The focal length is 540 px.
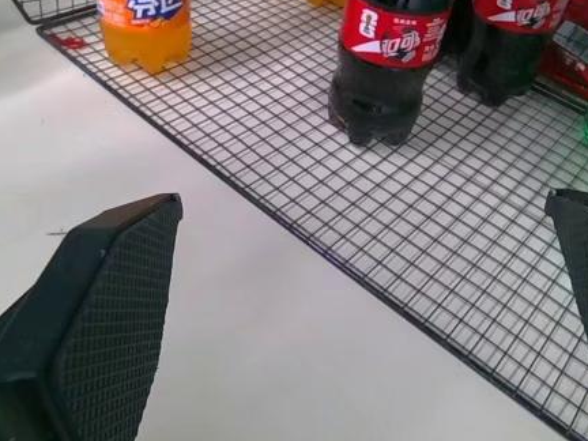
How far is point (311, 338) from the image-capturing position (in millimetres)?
253

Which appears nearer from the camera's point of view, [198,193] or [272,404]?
[272,404]

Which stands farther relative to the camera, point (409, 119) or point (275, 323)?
point (409, 119)

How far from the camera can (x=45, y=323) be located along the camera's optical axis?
0.063m

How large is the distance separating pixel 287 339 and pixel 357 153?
0.479 ft

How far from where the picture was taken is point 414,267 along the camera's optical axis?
0.947 ft

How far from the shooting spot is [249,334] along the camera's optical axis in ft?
0.823

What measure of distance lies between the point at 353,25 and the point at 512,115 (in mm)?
169

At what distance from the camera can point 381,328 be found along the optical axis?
0.855ft

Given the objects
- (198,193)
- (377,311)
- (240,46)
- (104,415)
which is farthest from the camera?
(240,46)

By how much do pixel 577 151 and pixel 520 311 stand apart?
162mm

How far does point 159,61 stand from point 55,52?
0.080 m

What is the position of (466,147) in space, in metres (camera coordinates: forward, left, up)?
(0.366, -0.120, 0.051)

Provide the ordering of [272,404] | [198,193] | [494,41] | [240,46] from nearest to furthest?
[272,404]
[198,193]
[494,41]
[240,46]

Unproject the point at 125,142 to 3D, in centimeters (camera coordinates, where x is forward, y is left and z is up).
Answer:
(33.0, 10.2, 4.8)

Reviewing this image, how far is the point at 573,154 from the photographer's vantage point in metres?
0.372

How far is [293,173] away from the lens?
0.328m

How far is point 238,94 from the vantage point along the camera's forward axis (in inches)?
14.80

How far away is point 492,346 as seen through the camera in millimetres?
260

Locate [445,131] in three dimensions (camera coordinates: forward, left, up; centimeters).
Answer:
(37.6, -10.8, 6.4)

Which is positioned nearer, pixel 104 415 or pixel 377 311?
pixel 104 415

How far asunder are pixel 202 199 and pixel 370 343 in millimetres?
122

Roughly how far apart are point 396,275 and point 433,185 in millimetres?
79
